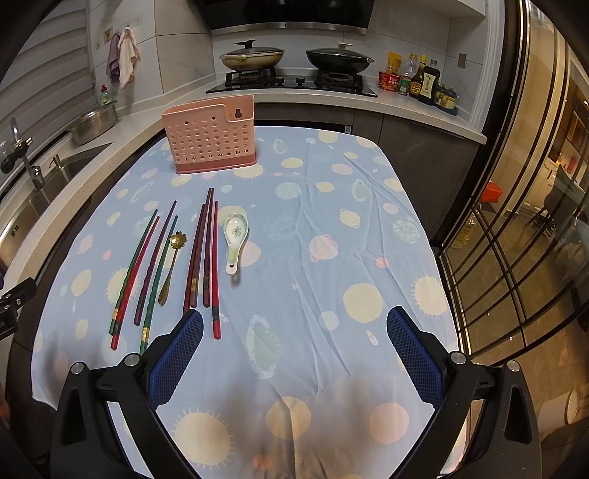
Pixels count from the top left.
Query: So is the ceramic spoon near (x=234, y=240) further from the camera than 60cm, would you say?
[1] No [2] Yes
Result: [1] No
Query: So is the surface at (x=133, y=295) further from the camera than 60cm, would you say?
[1] No [2] Yes
Result: [1] No
Query: So is the surface at (x=310, y=298) further from the camera than 10cm, would you say?
[1] No [2] Yes
Result: [2] Yes
Query: So is the surface at (x=149, y=286) further from the camera than 60cm, would you say?
[1] Yes [2] No
Result: [2] No
